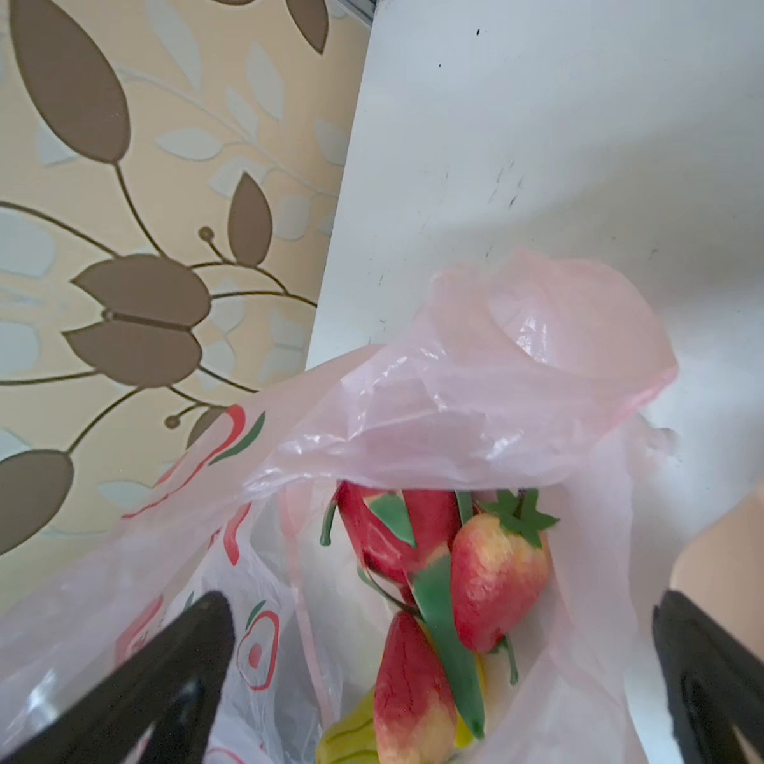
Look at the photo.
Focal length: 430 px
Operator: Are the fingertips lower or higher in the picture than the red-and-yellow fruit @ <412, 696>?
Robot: Higher
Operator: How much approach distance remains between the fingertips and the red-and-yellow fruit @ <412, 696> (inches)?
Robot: Approx. 2.8in
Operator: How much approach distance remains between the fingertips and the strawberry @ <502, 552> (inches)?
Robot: Approx. 4.2in
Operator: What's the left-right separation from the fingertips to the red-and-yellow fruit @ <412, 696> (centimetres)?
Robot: 1.2cm to the left
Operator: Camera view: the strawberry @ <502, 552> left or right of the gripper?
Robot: Right
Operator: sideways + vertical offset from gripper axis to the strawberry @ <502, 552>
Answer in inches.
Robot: 1.4in to the right / 4.0in down
